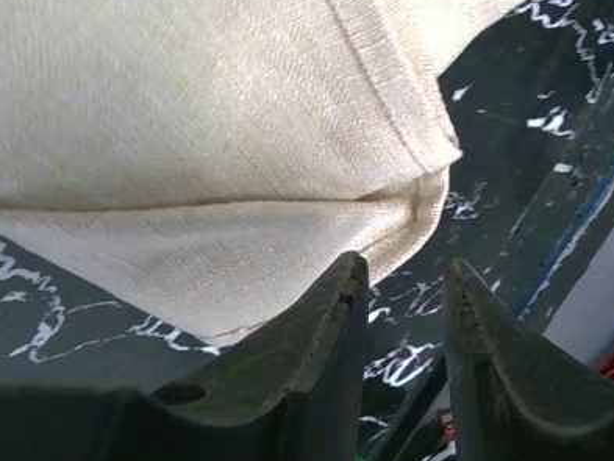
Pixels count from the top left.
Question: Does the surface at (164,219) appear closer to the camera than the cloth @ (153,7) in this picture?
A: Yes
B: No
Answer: B

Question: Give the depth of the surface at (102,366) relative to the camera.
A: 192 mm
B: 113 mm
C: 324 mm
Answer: A

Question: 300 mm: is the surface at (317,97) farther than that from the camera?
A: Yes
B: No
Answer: B

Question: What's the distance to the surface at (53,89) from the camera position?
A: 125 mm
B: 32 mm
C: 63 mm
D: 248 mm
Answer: A

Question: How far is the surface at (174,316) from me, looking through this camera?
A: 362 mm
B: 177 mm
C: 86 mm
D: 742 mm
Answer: B

